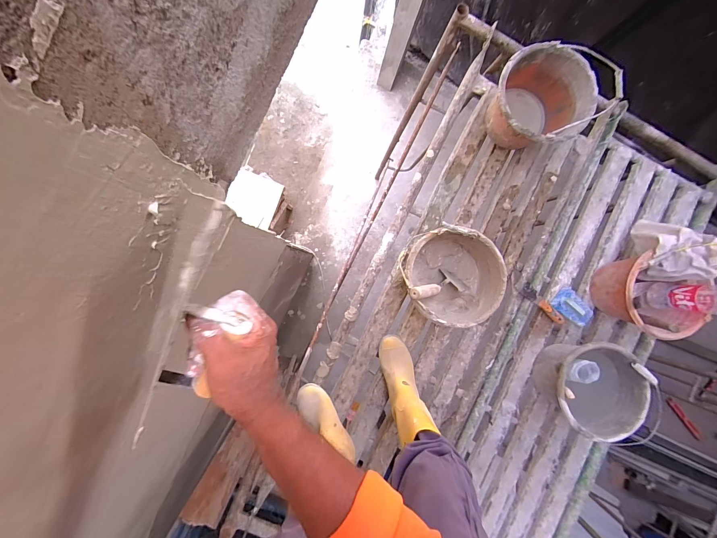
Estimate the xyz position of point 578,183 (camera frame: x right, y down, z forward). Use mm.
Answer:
(786, -308, 1107)

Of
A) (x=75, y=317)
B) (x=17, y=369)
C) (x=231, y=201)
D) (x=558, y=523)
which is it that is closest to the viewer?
(x=17, y=369)

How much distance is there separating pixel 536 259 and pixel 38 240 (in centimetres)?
121.4

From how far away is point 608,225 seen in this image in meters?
1.137

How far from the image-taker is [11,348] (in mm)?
183

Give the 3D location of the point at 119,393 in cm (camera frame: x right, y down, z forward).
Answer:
(-26.5, 13.8, 34.5)

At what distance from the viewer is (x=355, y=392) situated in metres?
1.005

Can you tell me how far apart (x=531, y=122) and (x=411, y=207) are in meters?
0.515

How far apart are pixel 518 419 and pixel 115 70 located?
1271mm

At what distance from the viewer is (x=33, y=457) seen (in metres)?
0.252

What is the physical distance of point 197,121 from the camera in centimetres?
26.1

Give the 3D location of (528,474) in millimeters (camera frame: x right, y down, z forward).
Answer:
(579, 699, 1060)

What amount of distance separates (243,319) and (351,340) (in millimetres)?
768

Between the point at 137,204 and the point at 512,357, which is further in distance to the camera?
the point at 512,357

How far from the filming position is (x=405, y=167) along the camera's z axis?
247.6 centimetres

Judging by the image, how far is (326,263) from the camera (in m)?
2.815

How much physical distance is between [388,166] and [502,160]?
1.368 meters

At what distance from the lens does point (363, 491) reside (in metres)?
0.297

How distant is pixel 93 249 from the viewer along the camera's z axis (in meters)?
0.209

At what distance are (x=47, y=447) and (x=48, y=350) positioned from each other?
12.1cm

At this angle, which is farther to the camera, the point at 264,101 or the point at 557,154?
the point at 557,154

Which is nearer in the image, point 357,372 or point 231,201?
point 357,372

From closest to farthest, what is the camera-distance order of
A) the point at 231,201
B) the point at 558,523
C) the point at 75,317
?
the point at 75,317, the point at 558,523, the point at 231,201
